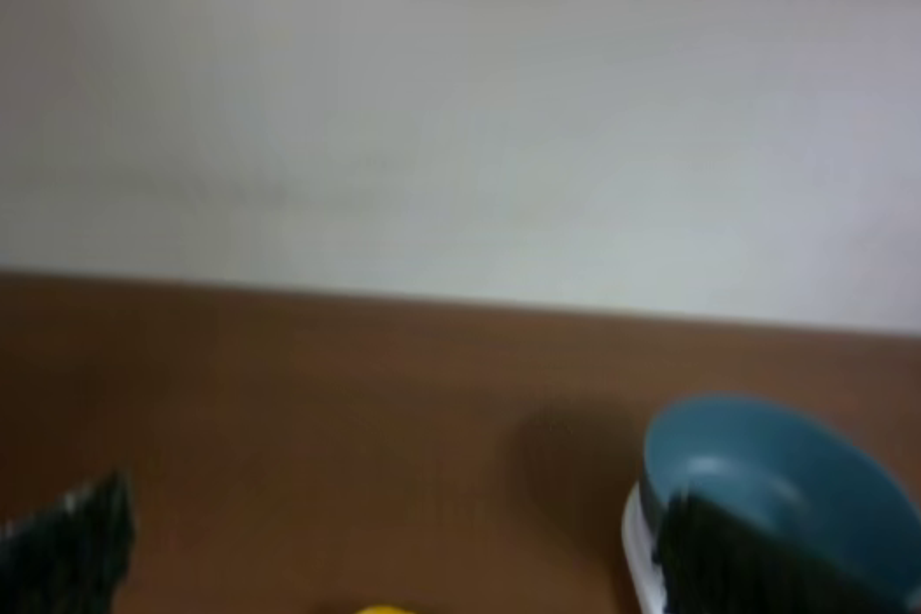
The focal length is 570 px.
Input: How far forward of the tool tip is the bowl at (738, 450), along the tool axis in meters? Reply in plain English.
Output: 0.281 m forward.
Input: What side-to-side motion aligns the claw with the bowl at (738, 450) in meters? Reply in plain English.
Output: 0.261 m right, roughly.
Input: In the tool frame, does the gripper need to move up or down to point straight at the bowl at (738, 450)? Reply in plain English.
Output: Go down.
